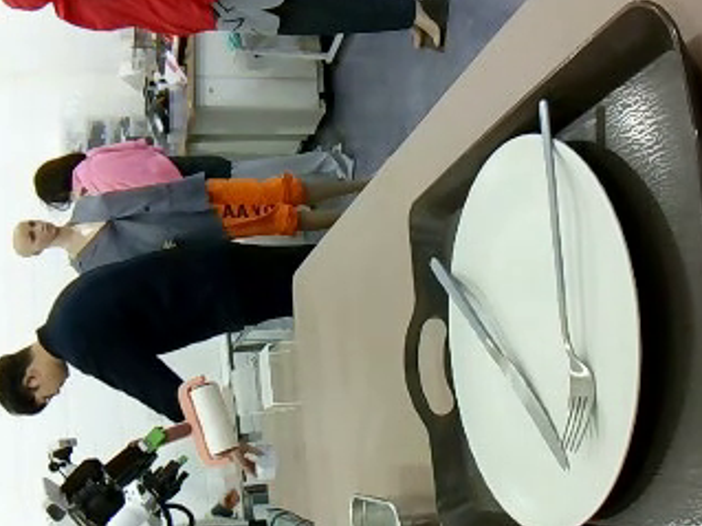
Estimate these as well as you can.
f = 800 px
camera-to-fork at pixel (560,274) distance - 45.9 cm
Euclidean the plate at pixel (610,313)–the surface at (489,269) - 16.4 cm
distance from camera to the plate at pixel (610,313) - 41.6 cm
the surface at (104,102) → the fork at pixel (560,274) length - 550.9 cm
point-to-point distance the surface at (672,447)–the surface at (245,80) - 443.8 cm
